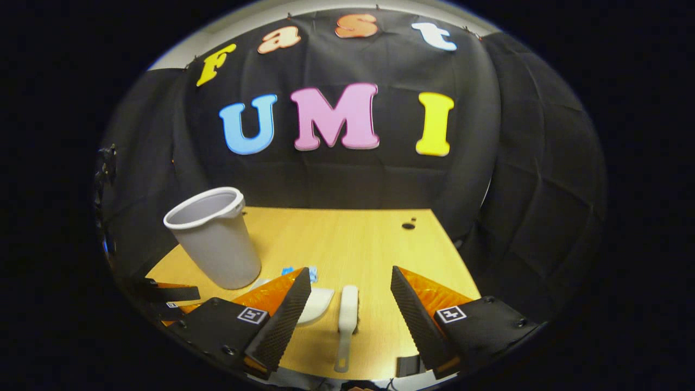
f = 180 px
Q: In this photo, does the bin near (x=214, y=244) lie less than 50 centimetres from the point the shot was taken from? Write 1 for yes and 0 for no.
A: 1
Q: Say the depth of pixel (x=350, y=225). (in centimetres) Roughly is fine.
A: 63 centimetres.
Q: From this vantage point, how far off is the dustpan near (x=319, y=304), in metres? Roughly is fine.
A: The depth is 0.29 metres.
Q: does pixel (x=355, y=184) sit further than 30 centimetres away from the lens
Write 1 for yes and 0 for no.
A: 1
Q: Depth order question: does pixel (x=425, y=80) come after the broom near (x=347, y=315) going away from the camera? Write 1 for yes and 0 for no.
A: 1
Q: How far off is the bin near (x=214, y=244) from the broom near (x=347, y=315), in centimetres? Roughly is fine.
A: roughly 29 centimetres
